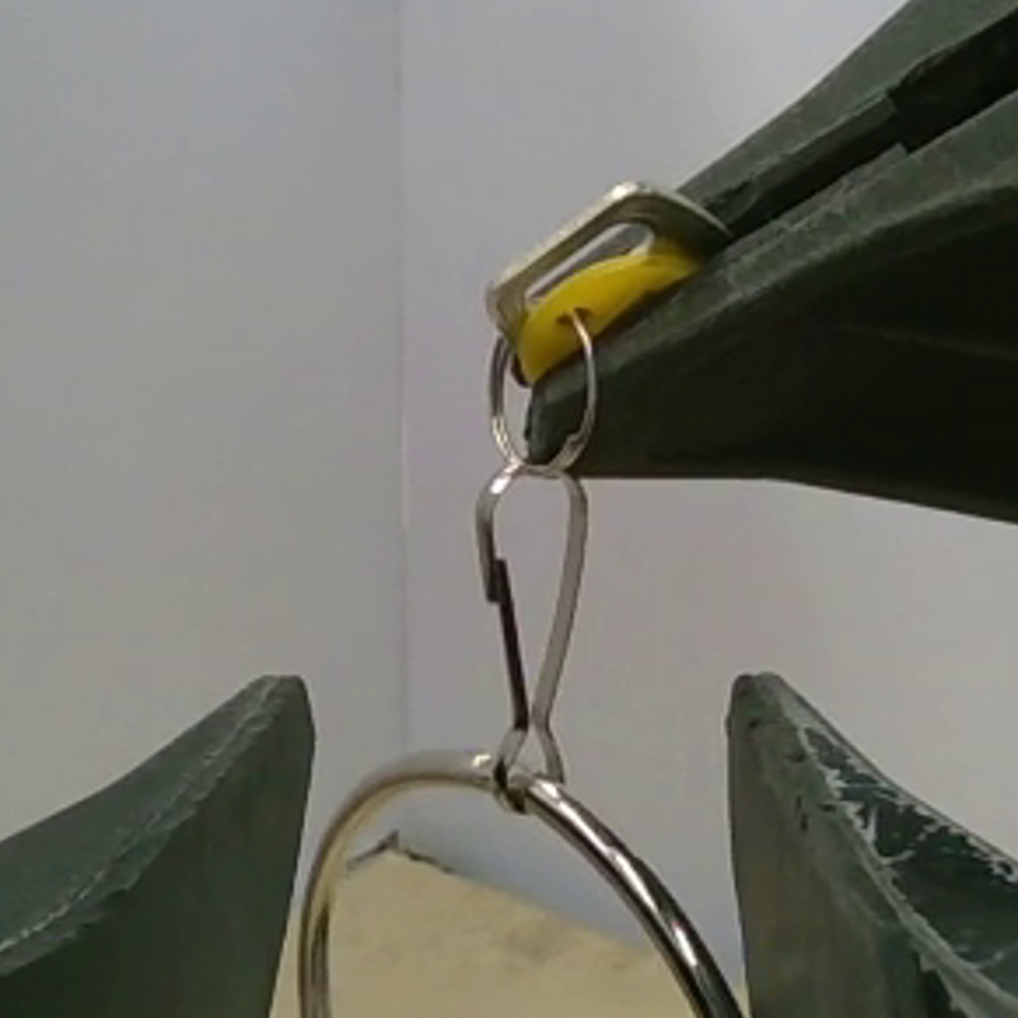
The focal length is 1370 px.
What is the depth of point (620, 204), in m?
0.13
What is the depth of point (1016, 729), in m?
0.71
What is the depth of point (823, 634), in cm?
77.5
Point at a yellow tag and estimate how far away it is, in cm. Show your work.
Pixel: (610, 288)
Edge pixels: (514, 354), (673, 246)
Span in the image = √((673 - 514)² + (354 - 246)²) = 192 px
Physical span ≈ 1.9 cm
Depth = focal length × physical span / span in the image = 1370 × 1.9 / 192 = 13.6 cm
